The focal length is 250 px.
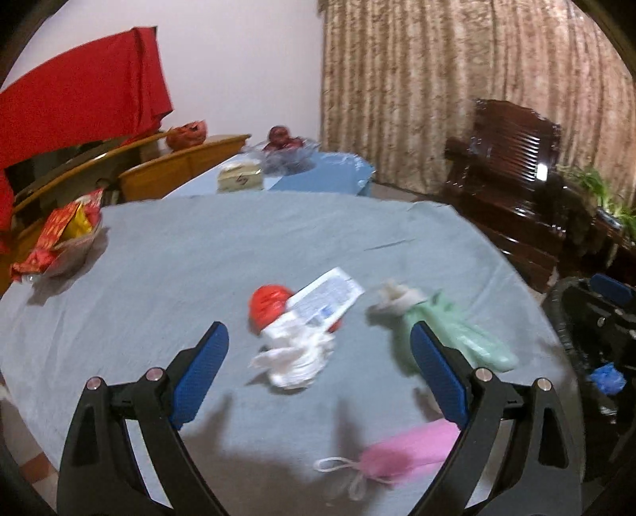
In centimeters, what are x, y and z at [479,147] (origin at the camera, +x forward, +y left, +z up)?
(133.5, -113.5, 80.7)

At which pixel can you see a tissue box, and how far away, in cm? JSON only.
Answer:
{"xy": [241, 179], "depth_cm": 57.1}

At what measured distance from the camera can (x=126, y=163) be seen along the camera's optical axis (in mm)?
944

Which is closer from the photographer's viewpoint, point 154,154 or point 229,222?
point 229,222

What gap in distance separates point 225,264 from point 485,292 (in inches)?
14.40

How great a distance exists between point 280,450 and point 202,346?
0.126m

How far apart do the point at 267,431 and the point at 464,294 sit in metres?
0.274

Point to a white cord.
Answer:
(338, 459)

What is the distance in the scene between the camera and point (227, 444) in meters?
0.143

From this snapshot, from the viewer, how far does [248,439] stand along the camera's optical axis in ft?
0.490

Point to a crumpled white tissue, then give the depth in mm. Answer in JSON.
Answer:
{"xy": [294, 353], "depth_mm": 169}

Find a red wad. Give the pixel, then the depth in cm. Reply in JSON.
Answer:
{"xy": [267, 304], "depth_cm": 22.7}

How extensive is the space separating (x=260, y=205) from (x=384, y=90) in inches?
80.20

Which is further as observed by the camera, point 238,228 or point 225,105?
point 225,105

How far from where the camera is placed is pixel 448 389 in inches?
2.66

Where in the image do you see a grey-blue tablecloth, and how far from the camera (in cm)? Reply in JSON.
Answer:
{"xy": [199, 258], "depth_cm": 35.3}

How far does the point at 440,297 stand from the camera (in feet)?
0.879

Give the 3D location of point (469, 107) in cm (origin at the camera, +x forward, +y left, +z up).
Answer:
(137.7, -116.8, 120.2)

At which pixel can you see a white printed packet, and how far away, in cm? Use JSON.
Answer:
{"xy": [326, 300], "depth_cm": 25.1}

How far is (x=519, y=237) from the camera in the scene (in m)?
0.961

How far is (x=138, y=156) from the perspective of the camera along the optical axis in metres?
0.920

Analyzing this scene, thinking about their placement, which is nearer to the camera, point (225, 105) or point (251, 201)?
point (251, 201)

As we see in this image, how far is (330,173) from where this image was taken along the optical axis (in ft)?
2.419
